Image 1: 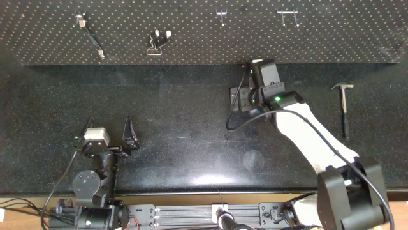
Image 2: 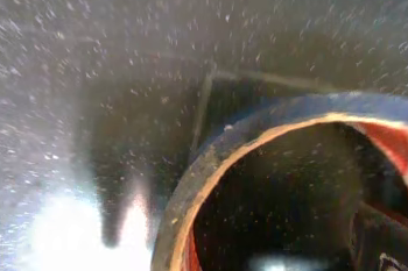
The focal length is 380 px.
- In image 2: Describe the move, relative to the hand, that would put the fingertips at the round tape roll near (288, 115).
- right 2.5cm, up 3.1cm, back 0.3cm
